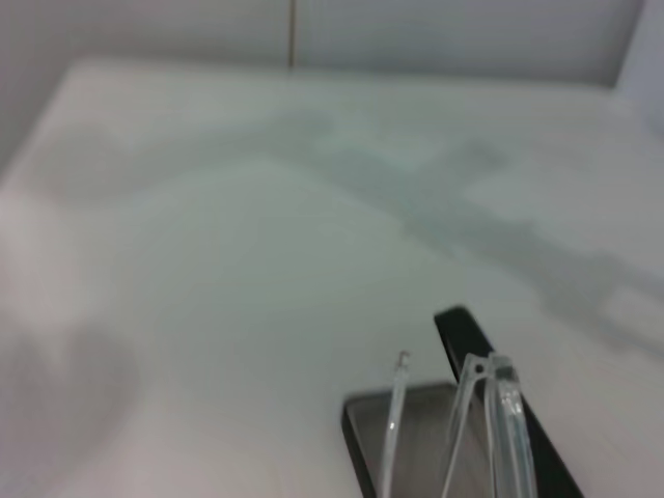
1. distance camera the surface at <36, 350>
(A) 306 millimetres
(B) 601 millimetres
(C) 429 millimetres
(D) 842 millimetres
(A)
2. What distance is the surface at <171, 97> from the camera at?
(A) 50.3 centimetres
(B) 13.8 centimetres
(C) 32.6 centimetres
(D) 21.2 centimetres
(A)
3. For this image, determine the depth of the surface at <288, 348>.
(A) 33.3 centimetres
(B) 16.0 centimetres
(A)
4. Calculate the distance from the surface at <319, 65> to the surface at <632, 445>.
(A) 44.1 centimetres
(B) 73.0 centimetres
(A)
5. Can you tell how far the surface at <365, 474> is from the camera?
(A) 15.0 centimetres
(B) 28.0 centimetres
(B)
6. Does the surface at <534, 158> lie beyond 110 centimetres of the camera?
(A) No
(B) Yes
(A)
